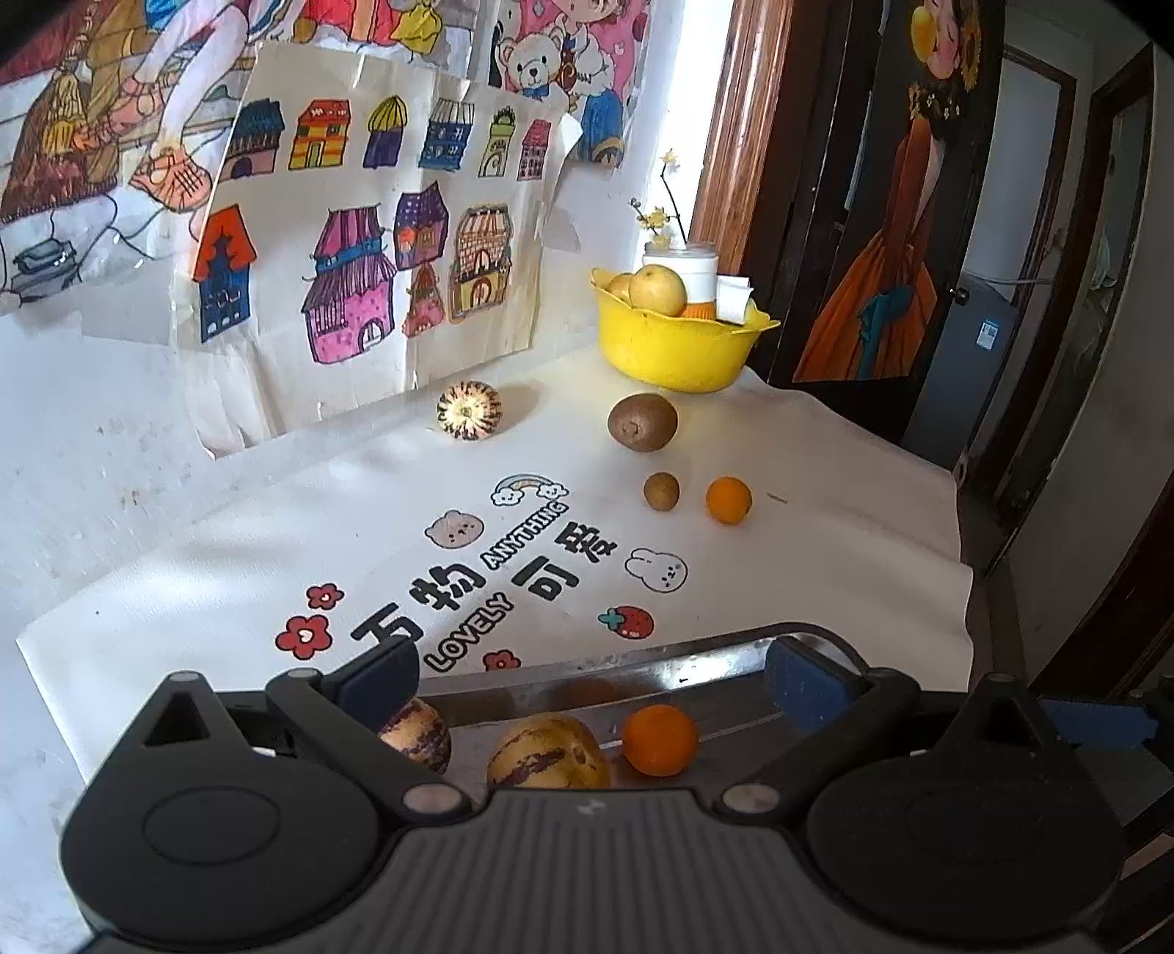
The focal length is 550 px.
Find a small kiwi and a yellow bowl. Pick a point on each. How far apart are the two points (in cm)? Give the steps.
Small kiwi: at (642, 422), depth ≈ 44.6 cm
Yellow bowl: at (698, 356), depth ≈ 53.5 cm
Difference in the image plane ≈ 10.8 cm
Depth difference = 53.5 - 44.6 = 8.9 cm
Total distance = √(difference in the image plane² + depth difference²) = √(10.8² + 8.9²) = 14.0 cm
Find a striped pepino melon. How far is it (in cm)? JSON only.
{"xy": [548, 750], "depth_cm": 18.3}
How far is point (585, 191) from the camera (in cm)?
52.2
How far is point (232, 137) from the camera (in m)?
0.19
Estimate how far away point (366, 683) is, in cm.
10.5
